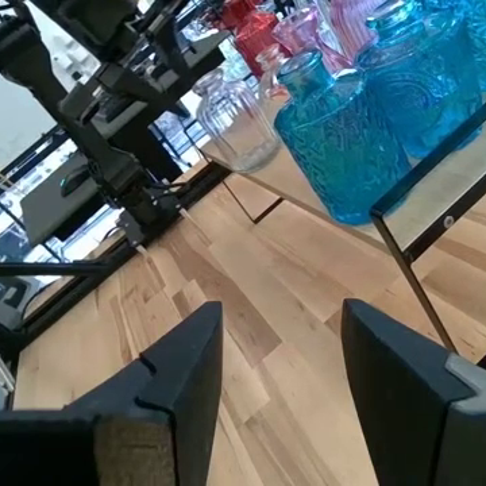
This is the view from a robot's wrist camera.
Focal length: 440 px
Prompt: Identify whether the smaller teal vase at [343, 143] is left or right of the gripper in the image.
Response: Right

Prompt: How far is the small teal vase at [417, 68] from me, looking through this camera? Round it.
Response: 10 inches

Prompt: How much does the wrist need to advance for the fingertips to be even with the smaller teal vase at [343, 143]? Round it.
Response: 7 inches

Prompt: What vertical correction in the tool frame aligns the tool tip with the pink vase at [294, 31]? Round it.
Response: 3 inches up

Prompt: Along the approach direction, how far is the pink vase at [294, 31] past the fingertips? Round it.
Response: 10 inches

